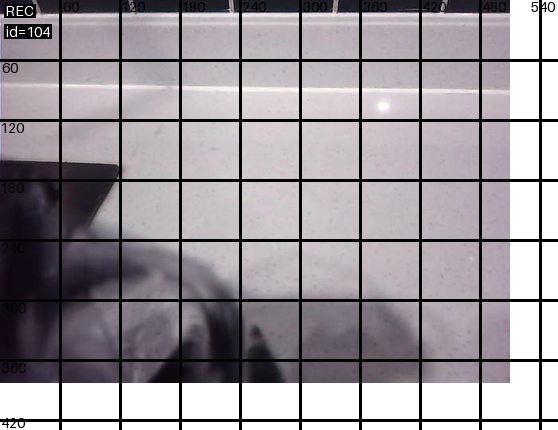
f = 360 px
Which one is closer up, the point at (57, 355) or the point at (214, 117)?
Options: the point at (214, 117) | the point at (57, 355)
the point at (57, 355)
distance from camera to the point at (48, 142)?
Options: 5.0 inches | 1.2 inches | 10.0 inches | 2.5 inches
10.0 inches
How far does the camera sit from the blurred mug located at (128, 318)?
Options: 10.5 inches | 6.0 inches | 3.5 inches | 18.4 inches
6.0 inches
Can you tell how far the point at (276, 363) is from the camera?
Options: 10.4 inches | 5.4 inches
5.4 inches
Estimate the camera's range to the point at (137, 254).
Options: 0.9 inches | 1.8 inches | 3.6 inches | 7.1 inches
7.1 inches
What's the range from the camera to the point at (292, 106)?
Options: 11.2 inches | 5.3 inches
11.2 inches
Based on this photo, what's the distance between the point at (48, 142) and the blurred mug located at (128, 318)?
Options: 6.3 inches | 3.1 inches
6.3 inches
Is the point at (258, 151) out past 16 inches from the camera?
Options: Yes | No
No
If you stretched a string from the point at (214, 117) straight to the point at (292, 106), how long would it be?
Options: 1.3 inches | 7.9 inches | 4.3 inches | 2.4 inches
2.4 inches
